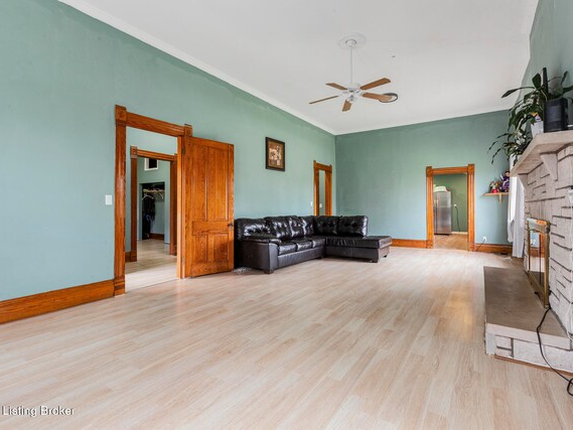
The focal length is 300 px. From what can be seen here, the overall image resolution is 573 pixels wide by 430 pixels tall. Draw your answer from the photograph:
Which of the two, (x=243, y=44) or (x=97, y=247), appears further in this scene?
(x=243, y=44)

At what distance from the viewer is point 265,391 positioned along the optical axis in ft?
5.56

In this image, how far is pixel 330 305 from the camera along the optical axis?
3213mm

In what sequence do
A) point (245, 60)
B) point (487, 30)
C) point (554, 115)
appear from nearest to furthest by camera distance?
1. point (554, 115)
2. point (487, 30)
3. point (245, 60)

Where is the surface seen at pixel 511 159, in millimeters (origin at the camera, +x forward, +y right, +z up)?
(6576, 4964, 1223)

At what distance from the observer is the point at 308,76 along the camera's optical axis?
525 cm

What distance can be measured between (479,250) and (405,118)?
3769mm

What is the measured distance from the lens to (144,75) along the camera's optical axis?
3956mm

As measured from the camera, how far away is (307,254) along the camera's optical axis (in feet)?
18.8

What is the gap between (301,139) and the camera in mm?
7618

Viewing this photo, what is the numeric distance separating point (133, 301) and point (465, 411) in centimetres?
326

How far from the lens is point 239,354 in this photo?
6.95ft

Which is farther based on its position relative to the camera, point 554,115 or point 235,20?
point 235,20

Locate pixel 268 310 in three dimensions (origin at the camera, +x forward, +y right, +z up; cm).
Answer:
(305, -19, -99)

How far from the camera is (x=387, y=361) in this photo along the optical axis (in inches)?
80.3

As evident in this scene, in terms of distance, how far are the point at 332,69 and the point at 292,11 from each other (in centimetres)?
166

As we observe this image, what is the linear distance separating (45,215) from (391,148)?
7797 millimetres

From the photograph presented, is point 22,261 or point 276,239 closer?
point 22,261

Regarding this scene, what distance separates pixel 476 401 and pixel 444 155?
23.7 feet

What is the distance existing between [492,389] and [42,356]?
2962 millimetres

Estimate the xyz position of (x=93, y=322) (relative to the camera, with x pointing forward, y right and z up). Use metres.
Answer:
(2.75, -1.81, -1.01)

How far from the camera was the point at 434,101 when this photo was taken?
6.51 m

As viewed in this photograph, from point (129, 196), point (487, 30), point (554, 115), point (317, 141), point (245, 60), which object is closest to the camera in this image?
point (554, 115)
